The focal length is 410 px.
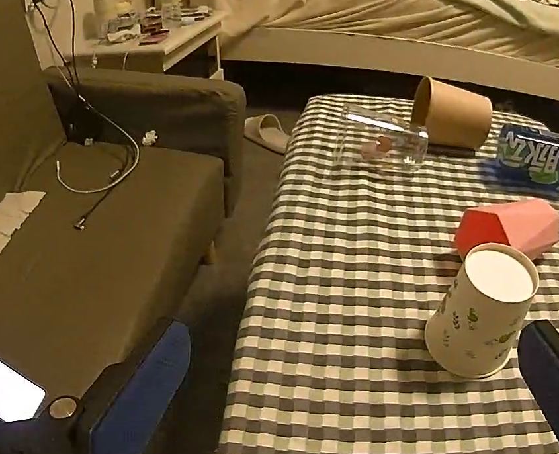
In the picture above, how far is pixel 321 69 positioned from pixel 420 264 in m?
1.548

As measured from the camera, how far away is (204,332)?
2.982 ft

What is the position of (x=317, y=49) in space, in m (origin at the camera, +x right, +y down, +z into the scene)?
(0.127, -0.666, 1.424)

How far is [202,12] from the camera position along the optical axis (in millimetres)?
1240

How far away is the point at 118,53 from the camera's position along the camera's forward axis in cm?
103.0

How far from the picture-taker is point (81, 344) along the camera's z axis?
0.532 meters

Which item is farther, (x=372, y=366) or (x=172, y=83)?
(x=172, y=83)

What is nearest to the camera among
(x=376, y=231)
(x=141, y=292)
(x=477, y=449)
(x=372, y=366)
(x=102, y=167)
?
(x=477, y=449)

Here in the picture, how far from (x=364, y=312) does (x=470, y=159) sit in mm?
286

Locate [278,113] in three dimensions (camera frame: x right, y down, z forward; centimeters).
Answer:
(-1.3, -46.2, 162.6)

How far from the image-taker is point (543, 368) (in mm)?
81

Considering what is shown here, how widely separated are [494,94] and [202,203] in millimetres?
1396

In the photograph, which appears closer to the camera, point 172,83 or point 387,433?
point 387,433

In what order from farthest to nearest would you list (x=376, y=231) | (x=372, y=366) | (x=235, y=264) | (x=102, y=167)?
(x=235, y=264), (x=102, y=167), (x=376, y=231), (x=372, y=366)

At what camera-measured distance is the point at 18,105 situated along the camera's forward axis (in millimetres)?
794

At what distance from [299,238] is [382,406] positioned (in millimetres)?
174

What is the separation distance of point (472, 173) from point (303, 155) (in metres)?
0.208

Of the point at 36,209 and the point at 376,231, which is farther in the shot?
the point at 36,209

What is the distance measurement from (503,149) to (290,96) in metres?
1.417

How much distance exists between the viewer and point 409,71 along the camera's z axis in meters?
1.392

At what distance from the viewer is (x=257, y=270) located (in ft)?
1.158

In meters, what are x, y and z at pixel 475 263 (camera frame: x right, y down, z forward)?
(0.126, 0.025, 0.241)

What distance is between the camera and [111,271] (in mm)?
637
